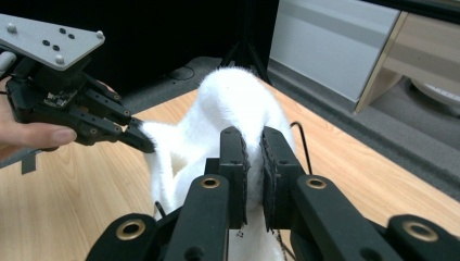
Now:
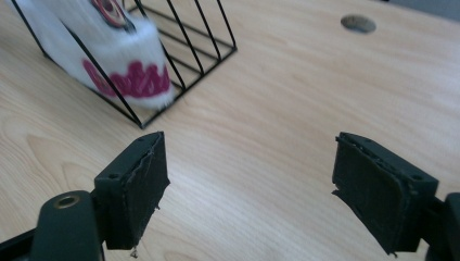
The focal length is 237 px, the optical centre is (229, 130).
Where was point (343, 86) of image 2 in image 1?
out of view
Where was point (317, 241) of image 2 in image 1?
out of view
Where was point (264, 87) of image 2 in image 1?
out of view
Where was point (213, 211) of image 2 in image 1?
out of view
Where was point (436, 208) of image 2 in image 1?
on the gripper
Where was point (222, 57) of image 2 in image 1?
out of view
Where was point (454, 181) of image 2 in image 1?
out of view
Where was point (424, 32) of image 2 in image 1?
out of view
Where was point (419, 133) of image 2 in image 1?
out of view
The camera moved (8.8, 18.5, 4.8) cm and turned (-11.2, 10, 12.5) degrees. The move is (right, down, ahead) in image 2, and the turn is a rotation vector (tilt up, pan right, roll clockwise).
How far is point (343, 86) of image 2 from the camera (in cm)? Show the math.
In image 1: out of view, so can't triangulate
Depth by eye: about 26.8 cm
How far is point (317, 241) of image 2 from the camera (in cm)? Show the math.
In image 1: out of view, so can't triangulate
Depth by eye: about 17.5 cm
